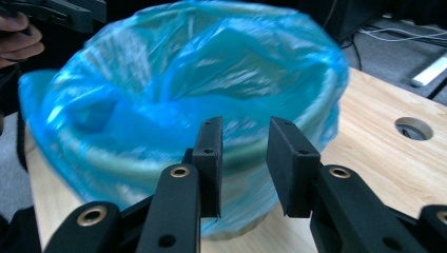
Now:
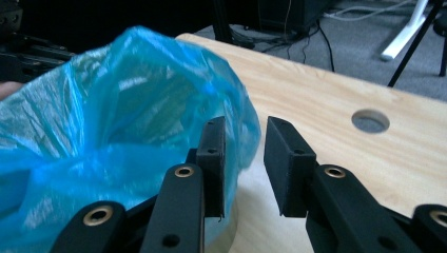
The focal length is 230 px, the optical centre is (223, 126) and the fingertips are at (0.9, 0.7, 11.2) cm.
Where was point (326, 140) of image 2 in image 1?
[367, 138]
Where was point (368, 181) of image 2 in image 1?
[406, 182]
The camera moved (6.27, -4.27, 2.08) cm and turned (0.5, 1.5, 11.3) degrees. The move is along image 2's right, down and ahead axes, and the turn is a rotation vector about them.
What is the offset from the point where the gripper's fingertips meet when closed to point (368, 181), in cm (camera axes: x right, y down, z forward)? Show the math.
In image 1: (406, 182)
Lens distortion: small
With the camera's turn undone = (406, 182) rotated by (-0.5, -1.5, -11.3) degrees = (404, 147)
Disparity in x = 404 - 368 = 36 px
Pixels from centre = 404 - 223 = 181 px
Depth = (focal length * move right - pixels from centre * move ahead) / disparity = (230 * 6.27 - 181 * 2.08) / 36 = (1442.1 - 376.48) / 36 = 1065.62 / 36 = 29.6 cm
Right of the camera ≈ 18.9 cm
Down from the camera ≈ 7.2 cm
From the fingertips = (right, down, depth) - fingertips = (18.9, 7.2, 29.6) - (0.9, 0.7, 11.2) = (18.0, 6.5, 18.4) cm
If I closed now, would that point be between the fingertips? no
